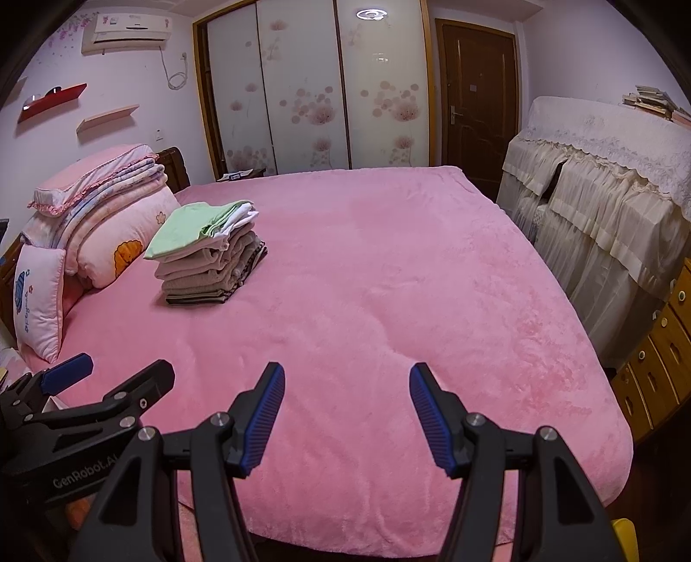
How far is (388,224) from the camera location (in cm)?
81.2

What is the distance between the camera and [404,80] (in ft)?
5.129

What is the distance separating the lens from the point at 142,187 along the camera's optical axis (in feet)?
2.696

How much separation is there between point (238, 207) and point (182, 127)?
204.6 centimetres

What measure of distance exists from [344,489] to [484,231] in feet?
2.484

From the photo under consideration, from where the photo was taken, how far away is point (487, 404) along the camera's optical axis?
32.7 cm

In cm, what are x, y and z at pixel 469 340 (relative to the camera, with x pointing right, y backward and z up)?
(21.4, -42.4, -7.4)

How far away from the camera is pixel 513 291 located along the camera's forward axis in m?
0.508

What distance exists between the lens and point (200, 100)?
5.685ft

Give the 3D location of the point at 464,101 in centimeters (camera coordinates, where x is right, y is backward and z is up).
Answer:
(123.4, -198.9, 205.1)

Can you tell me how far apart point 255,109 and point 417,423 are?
2.620 metres

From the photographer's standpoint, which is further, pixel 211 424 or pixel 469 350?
pixel 469 350

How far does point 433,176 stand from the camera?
4.190ft

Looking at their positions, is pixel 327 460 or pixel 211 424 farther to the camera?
pixel 327 460

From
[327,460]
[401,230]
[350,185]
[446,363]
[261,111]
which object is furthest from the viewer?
[261,111]

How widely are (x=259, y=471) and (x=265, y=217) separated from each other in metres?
0.938

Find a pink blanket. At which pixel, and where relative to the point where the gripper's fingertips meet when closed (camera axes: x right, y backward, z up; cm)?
[389, 281], offset (9.2, -44.6, 7.2)

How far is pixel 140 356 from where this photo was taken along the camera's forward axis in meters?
0.451
